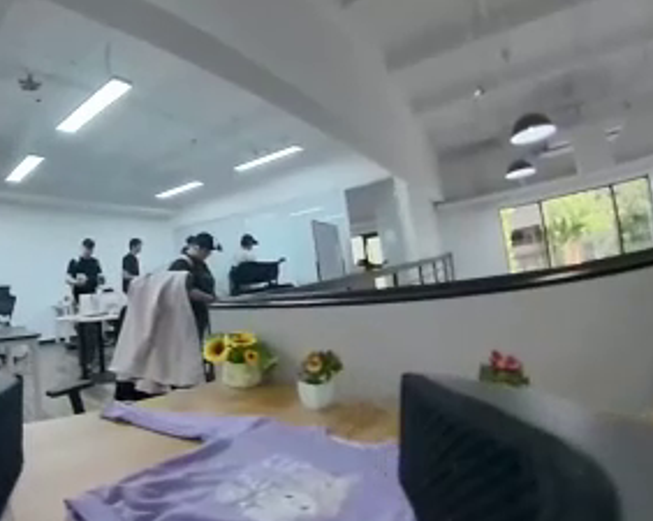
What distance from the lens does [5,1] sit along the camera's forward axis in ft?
4.729

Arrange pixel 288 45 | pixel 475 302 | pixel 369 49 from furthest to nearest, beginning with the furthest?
pixel 369 49 > pixel 288 45 > pixel 475 302

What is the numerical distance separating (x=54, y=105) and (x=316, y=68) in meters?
3.400

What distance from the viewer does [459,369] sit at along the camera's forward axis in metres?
0.932

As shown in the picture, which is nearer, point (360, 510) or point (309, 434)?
point (360, 510)

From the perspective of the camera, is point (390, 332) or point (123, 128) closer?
point (390, 332)

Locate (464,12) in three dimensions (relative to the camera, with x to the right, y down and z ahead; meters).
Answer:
(1.802, -2.733, 3.597)

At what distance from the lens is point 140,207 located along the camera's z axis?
520.4cm

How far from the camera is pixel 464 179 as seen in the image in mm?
6459

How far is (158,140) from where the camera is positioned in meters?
4.694

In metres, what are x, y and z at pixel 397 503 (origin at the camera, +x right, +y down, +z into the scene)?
(0.116, 0.335, 0.470)

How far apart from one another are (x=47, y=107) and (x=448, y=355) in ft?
15.668

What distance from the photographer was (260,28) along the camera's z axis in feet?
5.527

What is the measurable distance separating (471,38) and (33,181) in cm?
679.1

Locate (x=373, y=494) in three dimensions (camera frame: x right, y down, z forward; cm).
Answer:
(8.8, 34.1, 49.9)

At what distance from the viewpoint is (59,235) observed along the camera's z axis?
4.627 metres

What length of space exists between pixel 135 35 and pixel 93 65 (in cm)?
256.7

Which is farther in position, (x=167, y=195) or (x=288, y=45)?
(x=167, y=195)

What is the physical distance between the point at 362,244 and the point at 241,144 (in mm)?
2543

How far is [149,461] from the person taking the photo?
1.928 ft

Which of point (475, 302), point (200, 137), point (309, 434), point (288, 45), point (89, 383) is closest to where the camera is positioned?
point (309, 434)

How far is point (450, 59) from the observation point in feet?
14.244

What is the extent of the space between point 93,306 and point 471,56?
5714mm
